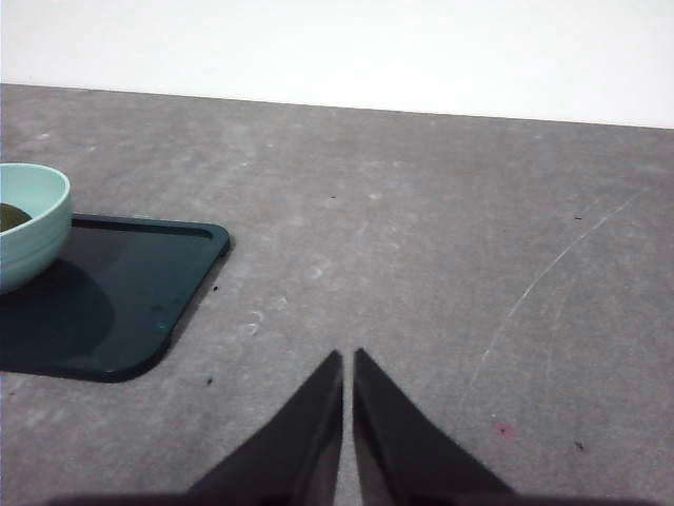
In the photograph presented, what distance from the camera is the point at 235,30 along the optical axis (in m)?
0.66

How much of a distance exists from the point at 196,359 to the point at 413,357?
127 mm

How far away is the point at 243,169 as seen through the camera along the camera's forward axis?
1.649ft

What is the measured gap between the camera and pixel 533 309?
1.055ft

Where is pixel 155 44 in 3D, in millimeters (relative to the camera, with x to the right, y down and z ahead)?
(-271, -296, 682)

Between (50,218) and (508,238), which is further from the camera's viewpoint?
(508,238)

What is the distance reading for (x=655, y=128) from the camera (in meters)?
0.64

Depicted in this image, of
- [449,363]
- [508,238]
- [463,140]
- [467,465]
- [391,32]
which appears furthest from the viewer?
[391,32]

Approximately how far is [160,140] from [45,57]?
32.3 centimetres

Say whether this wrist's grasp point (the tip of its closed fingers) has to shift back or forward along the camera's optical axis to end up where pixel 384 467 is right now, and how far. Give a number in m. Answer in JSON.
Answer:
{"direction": "back", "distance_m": 0.046}

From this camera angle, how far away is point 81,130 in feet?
1.92

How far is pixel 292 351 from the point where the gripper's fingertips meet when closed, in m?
0.17

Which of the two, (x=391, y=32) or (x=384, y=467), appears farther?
(x=391, y=32)

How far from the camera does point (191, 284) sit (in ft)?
1.07

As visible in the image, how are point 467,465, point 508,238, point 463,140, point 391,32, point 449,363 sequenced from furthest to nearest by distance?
point 391,32 → point 463,140 → point 508,238 → point 449,363 → point 467,465

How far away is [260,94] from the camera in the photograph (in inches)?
27.43

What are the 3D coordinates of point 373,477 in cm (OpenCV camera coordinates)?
(0.5, 4.4, 9.2)

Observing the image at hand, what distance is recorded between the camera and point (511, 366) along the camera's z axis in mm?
278

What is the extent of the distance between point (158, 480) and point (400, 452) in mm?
183

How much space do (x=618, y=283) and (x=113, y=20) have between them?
2.330ft

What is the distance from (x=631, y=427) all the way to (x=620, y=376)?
0.117ft

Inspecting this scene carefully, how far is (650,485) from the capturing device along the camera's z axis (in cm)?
21.8

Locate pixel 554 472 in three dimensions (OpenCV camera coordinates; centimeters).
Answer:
(9.8, 10.3, 22.3)

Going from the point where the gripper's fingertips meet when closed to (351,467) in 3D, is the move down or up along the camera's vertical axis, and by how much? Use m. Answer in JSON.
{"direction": "down", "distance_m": 0.071}

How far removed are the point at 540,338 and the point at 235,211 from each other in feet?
0.89

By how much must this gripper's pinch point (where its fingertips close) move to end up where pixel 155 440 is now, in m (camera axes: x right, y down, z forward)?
(-0.094, 0.062, 0.110)
